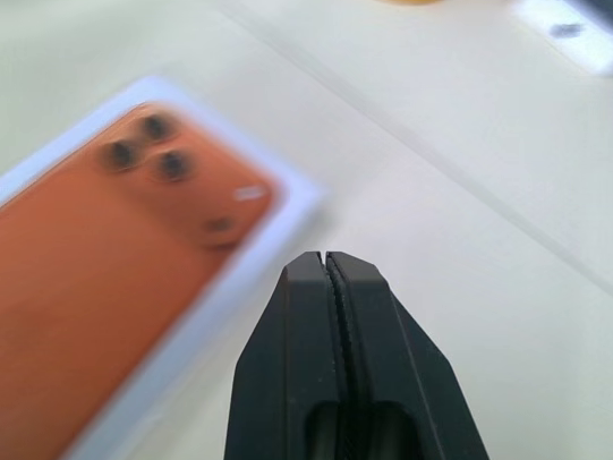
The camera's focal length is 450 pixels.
What's the camera's distance to the spot at pixel (125,136)? Use inches.
7.4 inches.
What is the true 3D distance from the spot at pixel (368,129) to the spot at pixel (13,193)? Use inches.
7.1 inches.
Identify the one closer to the camera: the spot at pixel (368,129) or the spot at pixel (95,163).
The spot at pixel (95,163).
